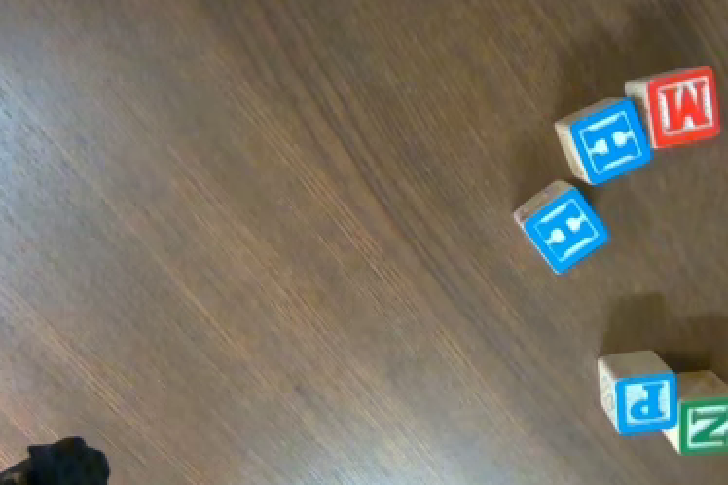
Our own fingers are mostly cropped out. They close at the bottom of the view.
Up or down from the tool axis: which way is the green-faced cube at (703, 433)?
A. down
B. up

A

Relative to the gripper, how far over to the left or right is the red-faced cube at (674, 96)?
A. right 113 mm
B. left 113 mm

A

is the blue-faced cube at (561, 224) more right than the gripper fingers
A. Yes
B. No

A

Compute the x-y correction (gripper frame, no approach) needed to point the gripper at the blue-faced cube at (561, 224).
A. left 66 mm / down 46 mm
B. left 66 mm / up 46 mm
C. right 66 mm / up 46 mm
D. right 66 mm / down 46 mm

D

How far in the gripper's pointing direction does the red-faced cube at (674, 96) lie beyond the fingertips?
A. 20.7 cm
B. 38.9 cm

A

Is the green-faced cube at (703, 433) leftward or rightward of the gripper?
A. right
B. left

A

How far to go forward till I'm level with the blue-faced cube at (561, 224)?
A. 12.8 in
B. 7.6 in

B

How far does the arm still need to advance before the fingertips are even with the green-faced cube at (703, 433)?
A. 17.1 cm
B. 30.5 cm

A

